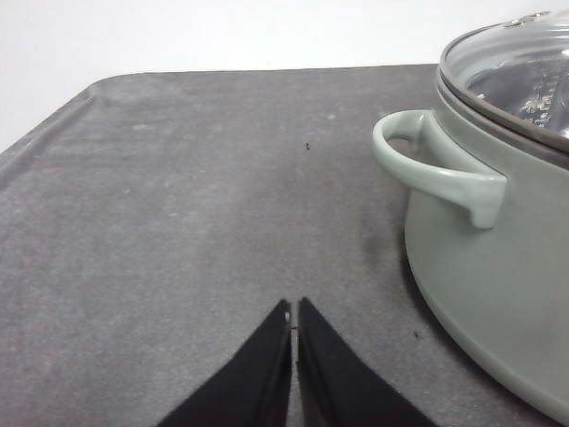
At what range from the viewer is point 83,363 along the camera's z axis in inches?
10.11

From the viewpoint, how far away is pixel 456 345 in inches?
9.81

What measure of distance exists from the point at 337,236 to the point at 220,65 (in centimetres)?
48.6

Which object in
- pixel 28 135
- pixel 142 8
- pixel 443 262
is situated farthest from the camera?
pixel 142 8

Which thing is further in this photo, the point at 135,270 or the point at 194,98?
the point at 194,98

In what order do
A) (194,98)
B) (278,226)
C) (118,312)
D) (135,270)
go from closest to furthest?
(118,312), (135,270), (278,226), (194,98)

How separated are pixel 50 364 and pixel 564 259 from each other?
10.69 inches

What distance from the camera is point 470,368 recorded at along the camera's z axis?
0.774 ft

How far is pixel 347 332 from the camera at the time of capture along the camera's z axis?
0.860ft

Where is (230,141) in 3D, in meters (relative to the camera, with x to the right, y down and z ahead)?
(-0.063, -0.084, 0.496)

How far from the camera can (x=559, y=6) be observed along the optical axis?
64.8 cm

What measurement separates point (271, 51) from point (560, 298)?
63.2 centimetres

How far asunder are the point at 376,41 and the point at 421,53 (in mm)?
79

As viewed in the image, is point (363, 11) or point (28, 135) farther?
point (363, 11)

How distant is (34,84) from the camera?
744mm

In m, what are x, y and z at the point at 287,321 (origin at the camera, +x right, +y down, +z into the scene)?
(0.001, 0.028, 0.111)

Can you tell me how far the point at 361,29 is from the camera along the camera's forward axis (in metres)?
0.676

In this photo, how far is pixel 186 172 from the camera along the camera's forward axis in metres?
0.440

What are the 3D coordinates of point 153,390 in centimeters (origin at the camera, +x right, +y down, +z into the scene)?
(-7.2, 9.7, 23.9)

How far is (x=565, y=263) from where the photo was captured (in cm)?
15.2

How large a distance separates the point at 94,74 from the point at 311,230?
572 mm

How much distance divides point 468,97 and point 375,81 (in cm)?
49.5
